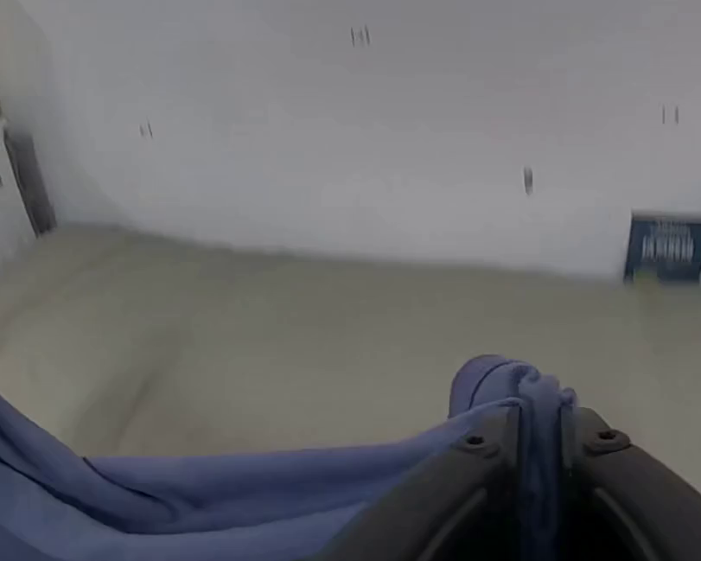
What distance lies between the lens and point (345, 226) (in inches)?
45.23

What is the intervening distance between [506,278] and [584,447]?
92.5 cm

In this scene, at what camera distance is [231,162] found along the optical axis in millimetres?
1172

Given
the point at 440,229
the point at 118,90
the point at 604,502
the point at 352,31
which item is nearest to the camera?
the point at 604,502

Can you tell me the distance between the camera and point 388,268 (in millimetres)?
1063

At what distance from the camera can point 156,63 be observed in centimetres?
110.6

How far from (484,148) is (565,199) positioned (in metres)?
0.199

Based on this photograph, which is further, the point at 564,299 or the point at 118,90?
the point at 118,90

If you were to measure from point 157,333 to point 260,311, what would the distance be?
0.221 meters

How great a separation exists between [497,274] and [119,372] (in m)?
0.779

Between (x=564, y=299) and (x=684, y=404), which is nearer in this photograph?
(x=684, y=404)

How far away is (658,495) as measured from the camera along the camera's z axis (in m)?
0.065

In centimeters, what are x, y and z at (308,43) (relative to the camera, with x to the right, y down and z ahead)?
(-11.2, -46.6, 93.5)

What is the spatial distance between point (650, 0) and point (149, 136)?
121.4 centimetres

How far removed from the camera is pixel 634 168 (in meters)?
0.819

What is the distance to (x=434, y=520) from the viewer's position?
74 millimetres

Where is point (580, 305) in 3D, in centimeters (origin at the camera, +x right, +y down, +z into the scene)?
(42.6, 5.5, 85.3)

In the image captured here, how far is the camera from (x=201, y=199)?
1.277m

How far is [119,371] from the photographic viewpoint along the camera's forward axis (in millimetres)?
897

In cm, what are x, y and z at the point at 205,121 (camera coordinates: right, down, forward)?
(-36.7, -35.7, 113.8)

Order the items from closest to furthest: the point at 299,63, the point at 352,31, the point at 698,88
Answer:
1. the point at 698,88
2. the point at 352,31
3. the point at 299,63

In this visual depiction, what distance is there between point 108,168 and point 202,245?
0.425 metres

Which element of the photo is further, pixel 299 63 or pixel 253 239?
pixel 253 239
